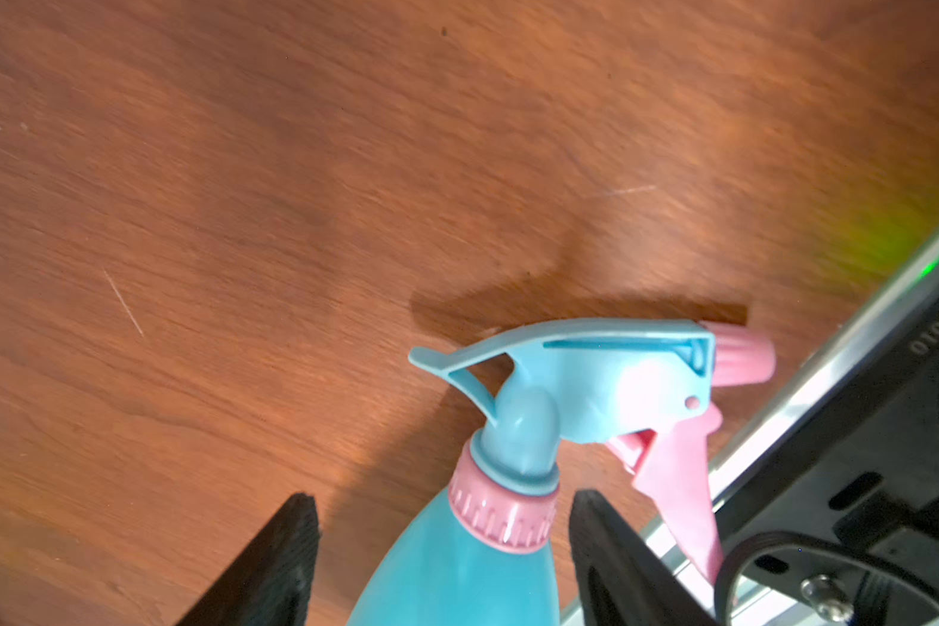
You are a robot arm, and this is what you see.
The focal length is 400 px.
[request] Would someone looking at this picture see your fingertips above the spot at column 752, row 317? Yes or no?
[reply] No
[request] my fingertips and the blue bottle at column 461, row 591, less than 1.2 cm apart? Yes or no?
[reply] No
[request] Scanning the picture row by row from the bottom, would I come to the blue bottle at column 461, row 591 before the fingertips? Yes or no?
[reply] Yes
